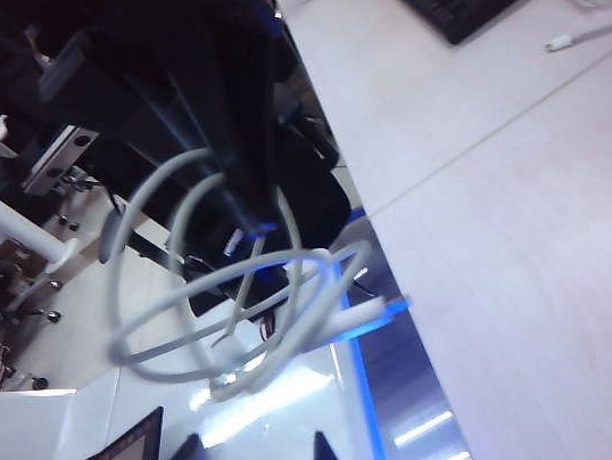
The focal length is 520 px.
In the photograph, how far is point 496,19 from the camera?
663mm

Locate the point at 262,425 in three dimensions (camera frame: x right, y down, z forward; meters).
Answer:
(-0.041, 0.181, 0.478)

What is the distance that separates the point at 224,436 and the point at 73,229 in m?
3.049

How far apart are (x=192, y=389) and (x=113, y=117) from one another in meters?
0.460

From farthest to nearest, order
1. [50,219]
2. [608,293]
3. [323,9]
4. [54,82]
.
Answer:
[50,219] > [323,9] > [608,293] > [54,82]

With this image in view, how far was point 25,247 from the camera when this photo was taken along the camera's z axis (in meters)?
2.995

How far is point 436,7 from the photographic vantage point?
0.723m

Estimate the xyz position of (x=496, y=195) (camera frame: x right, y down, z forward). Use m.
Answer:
(0.175, -0.032, 0.476)

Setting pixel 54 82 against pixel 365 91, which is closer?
pixel 54 82

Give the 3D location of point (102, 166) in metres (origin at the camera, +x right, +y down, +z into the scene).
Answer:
(-0.181, -0.056, 0.465)

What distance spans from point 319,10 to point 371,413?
3.056ft

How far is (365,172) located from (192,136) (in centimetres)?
48.2

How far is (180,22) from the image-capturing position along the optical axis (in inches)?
6.13

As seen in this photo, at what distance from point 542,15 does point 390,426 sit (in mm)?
945

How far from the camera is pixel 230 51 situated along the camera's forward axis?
0.616ft

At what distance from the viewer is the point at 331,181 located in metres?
1.330

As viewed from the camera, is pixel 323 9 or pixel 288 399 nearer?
pixel 288 399

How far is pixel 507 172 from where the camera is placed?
485 millimetres

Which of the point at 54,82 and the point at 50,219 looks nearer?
the point at 54,82

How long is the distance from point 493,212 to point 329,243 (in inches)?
34.67

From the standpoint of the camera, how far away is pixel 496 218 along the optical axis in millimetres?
459

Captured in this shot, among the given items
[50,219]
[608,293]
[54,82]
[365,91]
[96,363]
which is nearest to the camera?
[54,82]

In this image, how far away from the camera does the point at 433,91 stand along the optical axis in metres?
0.651
